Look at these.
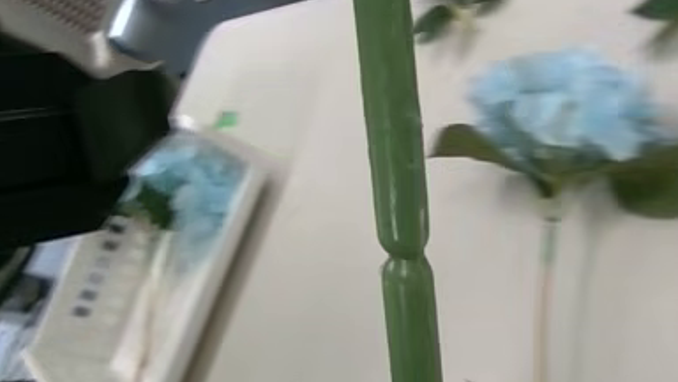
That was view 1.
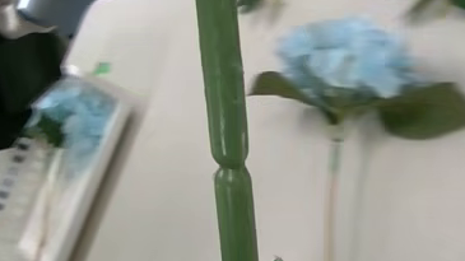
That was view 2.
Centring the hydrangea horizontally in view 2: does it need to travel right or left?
Left
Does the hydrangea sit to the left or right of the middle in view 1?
Right
